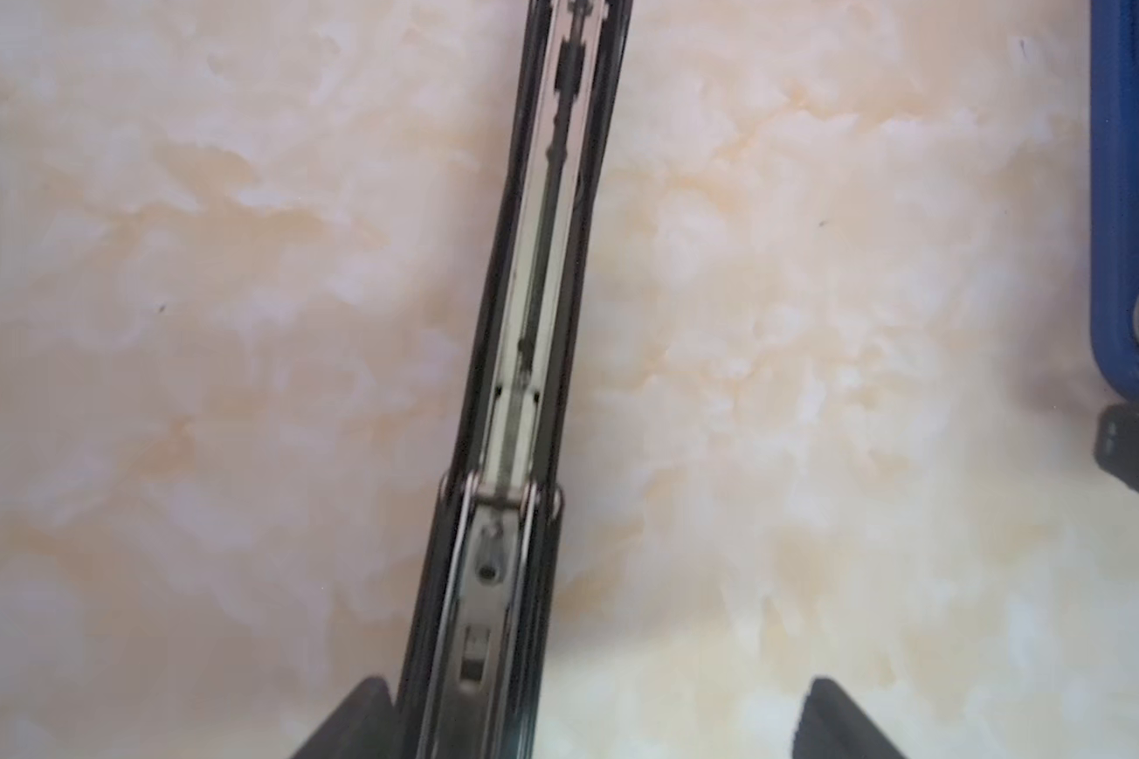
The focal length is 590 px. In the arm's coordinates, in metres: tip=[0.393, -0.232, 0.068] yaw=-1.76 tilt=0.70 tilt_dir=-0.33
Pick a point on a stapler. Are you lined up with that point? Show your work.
Stapler: at (530, 263)
Going straight down, the gripper lands at: (562, 642)
Error right in the picture ≈ -0.010 m
Error up in the picture ≈ 0.089 m
Picture right, in the arm's axes = (cos(yaw), sin(yaw)) = (cos(-1.76), sin(-1.76)) = (-0.188, -0.982)
Picture up, in the arm's axes = (-sin(yaw), cos(yaw)) = (0.982, -0.188)
Move = error right × picture right + error up × picture up = -0.010 × (-0.188, -0.982) + 0.089 × (0.982, -0.188) = (0.089, -0.007) m
Goal = tip + move = (0.393, -0.232) + (0.089, -0.007) = (0.482, -0.239) m
Length of the move = √(0.089² + (-0.007)²) = 0.089 m
Lined up (within 0.02 m)? 0.089 ≥ 0.02, so no
